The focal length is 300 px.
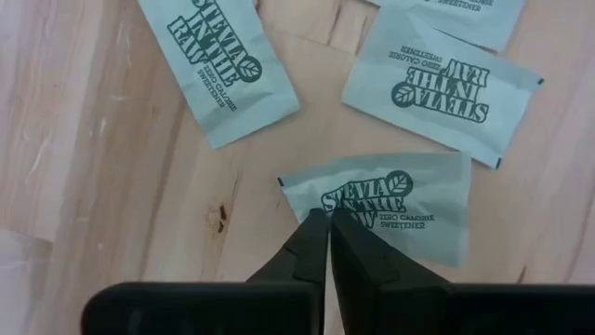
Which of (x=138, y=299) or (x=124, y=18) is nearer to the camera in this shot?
(x=138, y=299)

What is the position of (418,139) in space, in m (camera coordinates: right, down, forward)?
(0.040, -0.010, 0.099)

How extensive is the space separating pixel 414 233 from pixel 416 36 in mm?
64

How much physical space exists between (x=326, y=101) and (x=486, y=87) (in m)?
0.051

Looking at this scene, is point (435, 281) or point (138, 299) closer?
point (138, 299)

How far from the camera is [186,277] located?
0.360ft

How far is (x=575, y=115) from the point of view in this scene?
0.320 feet

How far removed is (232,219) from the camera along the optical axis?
0.105 meters

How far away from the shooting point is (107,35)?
0.094m

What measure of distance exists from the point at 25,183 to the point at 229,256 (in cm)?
7.5

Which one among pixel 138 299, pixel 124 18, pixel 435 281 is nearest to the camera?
pixel 138 299

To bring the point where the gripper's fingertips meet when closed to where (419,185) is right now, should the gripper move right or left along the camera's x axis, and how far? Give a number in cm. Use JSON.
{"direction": "right", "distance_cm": 3.0}

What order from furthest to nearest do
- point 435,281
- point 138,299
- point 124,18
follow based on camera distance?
point 124,18 → point 435,281 → point 138,299

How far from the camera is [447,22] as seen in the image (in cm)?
9.2

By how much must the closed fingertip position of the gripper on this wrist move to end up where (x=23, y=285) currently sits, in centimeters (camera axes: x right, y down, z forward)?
(-11.2, 2.5, 0.2)

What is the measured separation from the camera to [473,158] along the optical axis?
0.100 m

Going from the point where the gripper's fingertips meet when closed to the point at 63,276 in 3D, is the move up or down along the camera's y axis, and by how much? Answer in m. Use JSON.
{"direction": "down", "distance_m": 0.021}

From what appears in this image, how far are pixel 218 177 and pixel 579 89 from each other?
0.397 feet

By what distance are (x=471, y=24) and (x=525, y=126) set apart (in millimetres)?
38

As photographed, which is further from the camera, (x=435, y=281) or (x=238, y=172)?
(x=238, y=172)

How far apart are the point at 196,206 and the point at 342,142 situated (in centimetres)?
5.4

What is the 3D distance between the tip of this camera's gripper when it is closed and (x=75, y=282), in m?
0.096

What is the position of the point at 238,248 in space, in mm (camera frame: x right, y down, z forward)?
(-21, 29, 107)

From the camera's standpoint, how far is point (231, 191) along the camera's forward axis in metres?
0.103

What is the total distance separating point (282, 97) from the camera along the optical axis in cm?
9.7

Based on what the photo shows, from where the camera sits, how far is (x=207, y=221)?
106 mm

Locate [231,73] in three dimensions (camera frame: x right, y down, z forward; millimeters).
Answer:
(-21, -30, 95)
